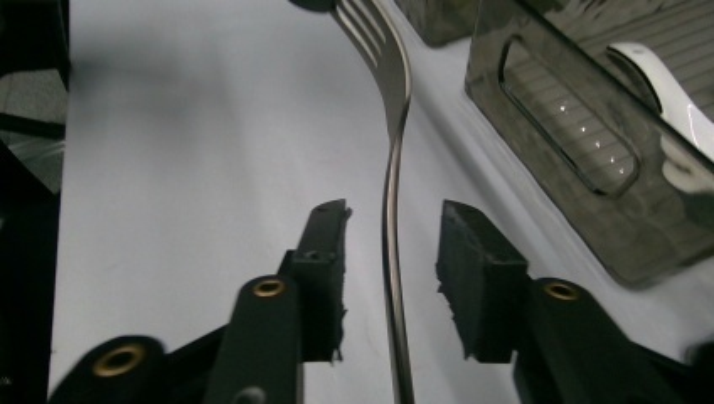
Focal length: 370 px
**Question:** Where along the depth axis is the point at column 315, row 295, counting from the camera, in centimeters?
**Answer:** I'd say 7.4 centimeters.

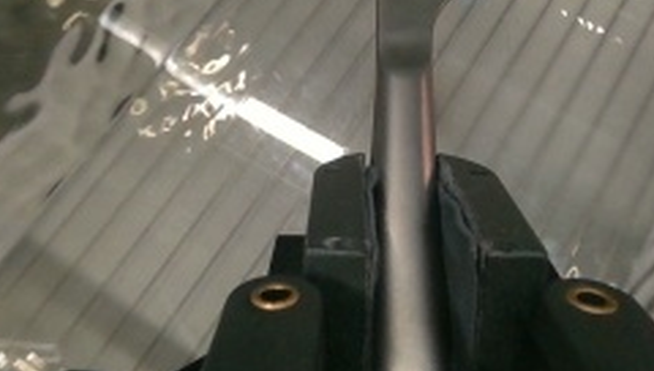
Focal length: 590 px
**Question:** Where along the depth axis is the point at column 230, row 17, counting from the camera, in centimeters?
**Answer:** I'd say 18.4 centimeters.

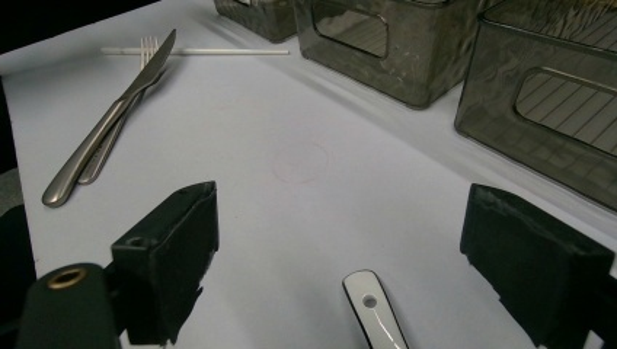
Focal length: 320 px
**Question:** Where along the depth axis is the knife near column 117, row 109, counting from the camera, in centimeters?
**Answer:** I'd say 27.7 centimeters.

